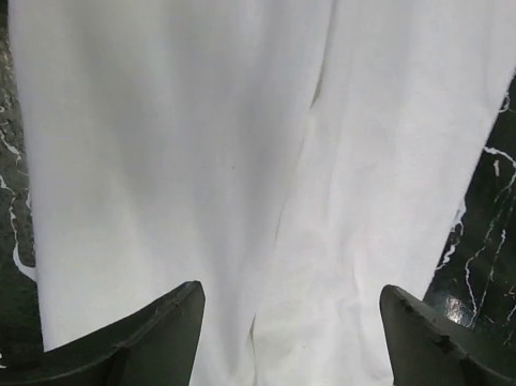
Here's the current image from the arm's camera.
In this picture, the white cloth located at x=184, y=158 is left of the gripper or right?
Left for the white cloth located at x=184, y=158.
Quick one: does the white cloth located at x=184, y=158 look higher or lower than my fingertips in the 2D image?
In the 2D image, the white cloth located at x=184, y=158 appears higher than the fingertips.
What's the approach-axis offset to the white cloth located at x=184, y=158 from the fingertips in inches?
2.7 inches in the pointing direction.
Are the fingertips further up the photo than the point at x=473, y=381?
Yes.
